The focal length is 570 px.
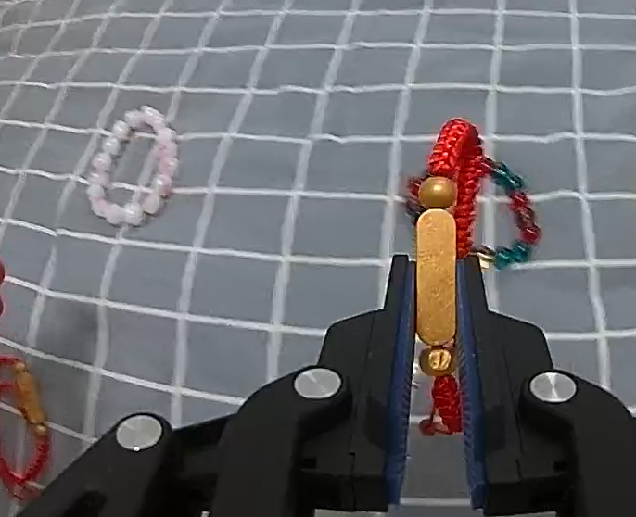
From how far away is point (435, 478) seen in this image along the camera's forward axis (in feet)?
0.760

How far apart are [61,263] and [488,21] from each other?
30.6cm

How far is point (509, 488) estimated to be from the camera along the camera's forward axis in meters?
0.065

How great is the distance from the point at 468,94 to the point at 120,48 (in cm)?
25.6

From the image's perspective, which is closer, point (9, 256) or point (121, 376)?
point (121, 376)

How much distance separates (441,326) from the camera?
0.107 m

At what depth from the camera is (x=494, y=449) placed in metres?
0.069

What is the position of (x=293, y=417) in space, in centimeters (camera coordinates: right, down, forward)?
(-0.4, 2.1, 7.4)

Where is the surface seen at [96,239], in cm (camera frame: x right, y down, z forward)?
(-12.9, -0.6, 31.6)

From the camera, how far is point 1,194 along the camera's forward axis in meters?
0.346

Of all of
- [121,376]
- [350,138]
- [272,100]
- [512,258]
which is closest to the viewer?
[512,258]

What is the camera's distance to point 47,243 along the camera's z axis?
0.322 metres

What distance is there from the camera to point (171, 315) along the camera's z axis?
28.6cm

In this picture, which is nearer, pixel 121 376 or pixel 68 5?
pixel 121 376

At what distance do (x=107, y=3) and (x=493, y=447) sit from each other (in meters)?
0.462

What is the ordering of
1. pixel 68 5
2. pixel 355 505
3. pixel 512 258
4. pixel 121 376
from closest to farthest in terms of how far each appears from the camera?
1. pixel 355 505
2. pixel 512 258
3. pixel 121 376
4. pixel 68 5

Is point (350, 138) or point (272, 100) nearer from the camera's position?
point (350, 138)

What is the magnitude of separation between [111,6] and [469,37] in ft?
0.949

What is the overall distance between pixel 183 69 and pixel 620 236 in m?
0.290

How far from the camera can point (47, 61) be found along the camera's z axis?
398mm

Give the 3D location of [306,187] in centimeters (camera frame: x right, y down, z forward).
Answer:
(-0.6, -3.7, 30.2)

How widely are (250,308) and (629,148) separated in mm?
215

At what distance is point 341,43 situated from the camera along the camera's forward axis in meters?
0.346
